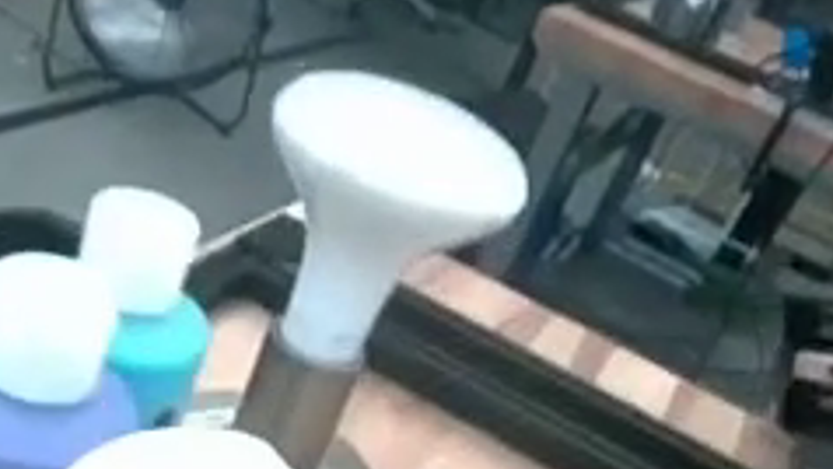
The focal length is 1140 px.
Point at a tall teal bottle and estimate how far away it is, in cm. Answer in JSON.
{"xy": [145, 229], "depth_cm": 27.4}
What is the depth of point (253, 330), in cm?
58.8
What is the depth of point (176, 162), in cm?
292.7
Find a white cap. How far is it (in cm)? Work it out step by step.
Pixel: (50, 302)
Endpoints: (33, 404), (60, 256)
Span in the image = √((60 - 33)² + (404 - 256)²) = 150 px
Actual span ≈ 3.2 cm
Distance from the camera = focal length × actual span / span in the image = 1140 × 3.2 / 150 = 24.3 cm
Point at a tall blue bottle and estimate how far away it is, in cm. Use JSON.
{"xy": [19, 390], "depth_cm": 23.4}
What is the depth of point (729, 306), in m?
2.638
